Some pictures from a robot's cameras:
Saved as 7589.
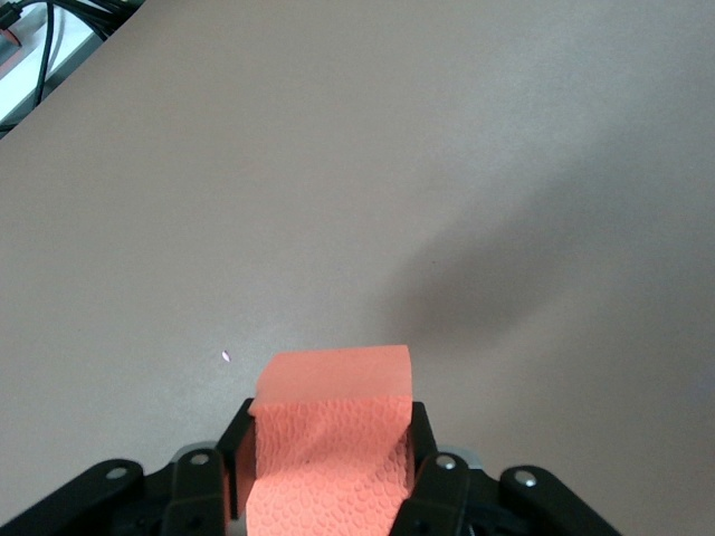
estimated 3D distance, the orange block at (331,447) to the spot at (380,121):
0.25 metres
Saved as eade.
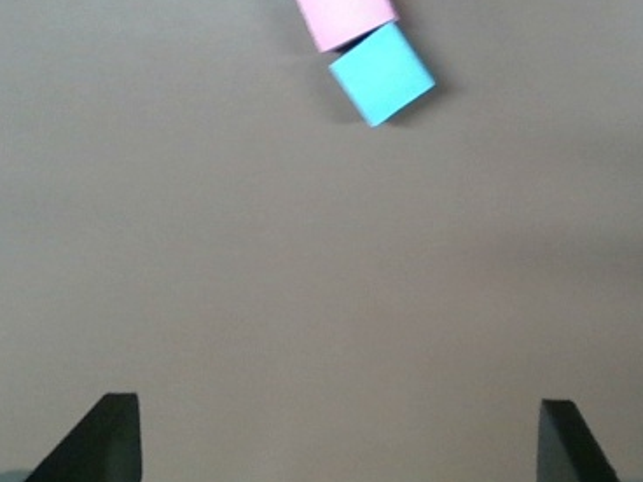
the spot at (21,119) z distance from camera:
0.64 metres
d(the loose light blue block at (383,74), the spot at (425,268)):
0.19 metres
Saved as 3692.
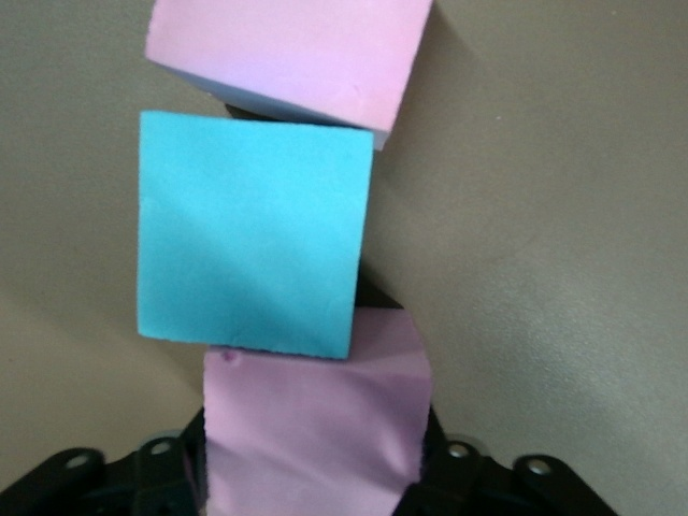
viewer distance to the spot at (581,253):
0.17 metres
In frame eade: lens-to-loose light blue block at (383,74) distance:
0.52 metres
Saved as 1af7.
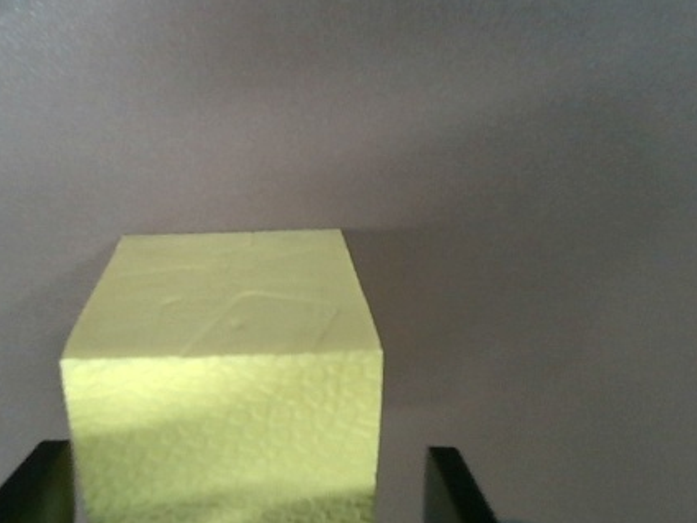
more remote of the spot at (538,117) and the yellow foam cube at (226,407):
the spot at (538,117)
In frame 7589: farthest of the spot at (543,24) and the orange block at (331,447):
the spot at (543,24)
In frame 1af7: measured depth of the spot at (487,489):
0.22 metres
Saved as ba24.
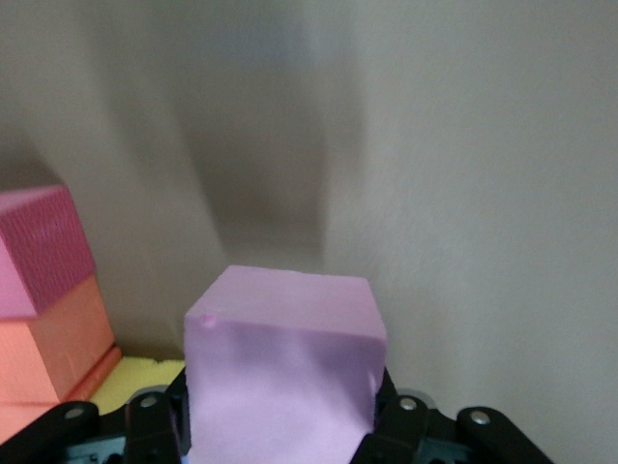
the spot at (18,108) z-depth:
0.23 metres
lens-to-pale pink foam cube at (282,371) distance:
0.11 metres
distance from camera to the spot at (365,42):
0.20 metres
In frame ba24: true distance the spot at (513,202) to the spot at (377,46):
0.12 metres
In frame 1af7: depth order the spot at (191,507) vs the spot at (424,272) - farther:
the spot at (424,272)
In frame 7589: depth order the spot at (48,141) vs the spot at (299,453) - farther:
the spot at (48,141)
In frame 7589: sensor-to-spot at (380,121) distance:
0.33 metres
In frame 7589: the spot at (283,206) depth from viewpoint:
0.33 metres
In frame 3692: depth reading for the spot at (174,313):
0.11 metres
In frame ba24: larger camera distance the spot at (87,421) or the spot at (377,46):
the spot at (377,46)
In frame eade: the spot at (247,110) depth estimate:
0.61 metres
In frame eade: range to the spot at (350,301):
0.65 metres
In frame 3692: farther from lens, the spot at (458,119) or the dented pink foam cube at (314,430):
the spot at (458,119)
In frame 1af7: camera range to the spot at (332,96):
0.16 metres
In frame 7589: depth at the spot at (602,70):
0.31 metres
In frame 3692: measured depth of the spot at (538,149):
0.16 metres
